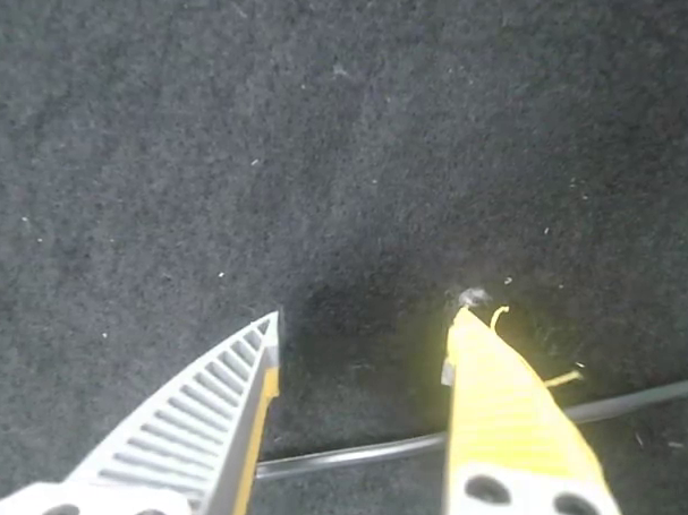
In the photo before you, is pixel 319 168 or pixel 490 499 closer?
pixel 490 499

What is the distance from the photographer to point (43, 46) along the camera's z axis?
133 millimetres

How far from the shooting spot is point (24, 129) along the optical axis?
0.447ft

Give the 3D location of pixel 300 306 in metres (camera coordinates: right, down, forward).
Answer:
(-0.012, 0.013, 0.141)

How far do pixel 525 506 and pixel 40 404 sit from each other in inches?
5.29

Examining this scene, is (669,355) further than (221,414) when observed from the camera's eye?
Yes

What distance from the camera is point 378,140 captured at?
0.440ft

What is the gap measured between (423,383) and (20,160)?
0.12 metres

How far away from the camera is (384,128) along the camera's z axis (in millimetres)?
134

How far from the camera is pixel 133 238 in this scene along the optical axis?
0.458ft

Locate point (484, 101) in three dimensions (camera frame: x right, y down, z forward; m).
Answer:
(0.036, -0.040, 0.132)

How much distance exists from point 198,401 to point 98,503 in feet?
0.09

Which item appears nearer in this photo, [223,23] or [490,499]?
[490,499]

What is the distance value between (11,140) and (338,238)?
9.1 centimetres

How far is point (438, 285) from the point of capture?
13.9 centimetres

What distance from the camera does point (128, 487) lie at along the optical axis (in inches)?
2.92

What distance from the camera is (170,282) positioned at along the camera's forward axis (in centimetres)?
14.1

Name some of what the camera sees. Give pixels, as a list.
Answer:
- cable (362,453)
